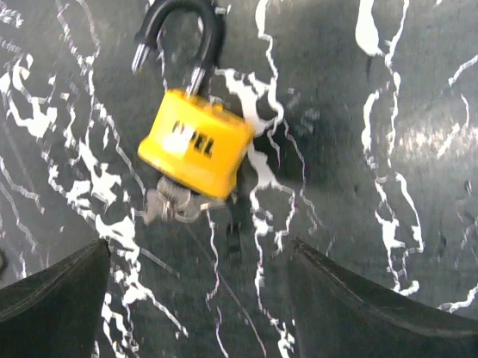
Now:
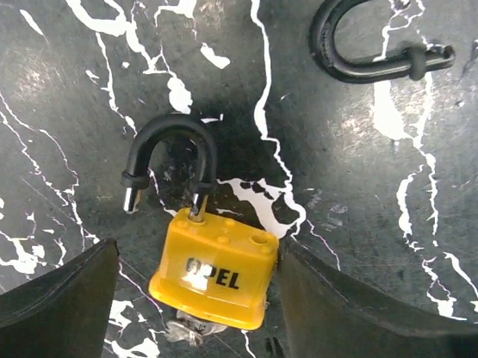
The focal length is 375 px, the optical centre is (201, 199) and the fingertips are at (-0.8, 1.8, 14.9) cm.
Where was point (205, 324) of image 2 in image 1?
[178, 195]
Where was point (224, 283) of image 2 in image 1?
[200, 147]
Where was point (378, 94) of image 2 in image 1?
[362, 7]
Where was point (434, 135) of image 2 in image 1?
[403, 55]
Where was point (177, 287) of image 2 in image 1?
[161, 149]
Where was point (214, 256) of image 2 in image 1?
[197, 122]
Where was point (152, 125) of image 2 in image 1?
out of view
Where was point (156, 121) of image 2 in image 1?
out of view
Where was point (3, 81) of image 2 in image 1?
out of view
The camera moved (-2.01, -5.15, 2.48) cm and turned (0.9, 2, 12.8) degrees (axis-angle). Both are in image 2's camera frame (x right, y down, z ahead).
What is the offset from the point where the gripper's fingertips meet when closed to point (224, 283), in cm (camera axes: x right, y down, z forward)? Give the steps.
Same point in image 1: (200, 147)
Lens distortion: small
Corrected for the turn = (200, 147) rotated by (-0.9, -2, -12.8) degrees = (176, 156)
Shift in y = 156 - 283 = -127 px
Pixels from centre = 156 - 199 = -43 px
Depth = (focal length × move down - pixels from centre × move ahead) / shift = (375 × (-5.15) - (-43) × 2.48) / (-127) = (-1931.25 - (-106.64)) / (-127) = -1824.61 / (-127) = 14.4 cm
Right of the camera = (x - centre x) × depth / focal length = (224 - 201) × 14.4 / 375 = 0.9 cm
Down from the camera = (y - centre y) × depth / focal length = (283 - 199) × 14.4 / 375 = 3.2 cm
Offset = (right, down, depth) - fingertips = (0.9, 3.2, 14.4) - (-0.8, 1.8, 14.9) = (1.7, 1.4, -0.5) cm
Would closing now pinch that exact spot? yes
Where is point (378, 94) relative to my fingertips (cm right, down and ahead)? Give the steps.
Same point in image 1: (362, 7)
Lens distortion: small
Corrected for the turn = (362, 7) rotated by (-0.9, -2, -12.8) degrees = (301, -12)
Shift in y = -12 - 94 = -106 px
Pixels from centre = -12 - 199 = -211 px
Depth = (focal length × move down - pixels from centre × move ahead) / shift = (375 × (-5.15) - (-211) × 2.48) / (-106) = (-1931.25 - (-523.28)) / (-106) = -1407.97 / (-106) = 13.3 cm
Right of the camera = (x - centre x) × depth / focal length = (378 - 201) × 13.3 / 375 = 6.3 cm
Down from the camera = (y - centre y) × depth / focal length = (94 - 199) × 13.3 / 375 = -3.7 cm
Offset = (right, down, depth) - fingertips = (6.3, -3.7, 13.3) - (-0.8, 1.8, 14.9) = (7.1, -5.5, -1.6) cm
Would closing now pinch that exact spot? no
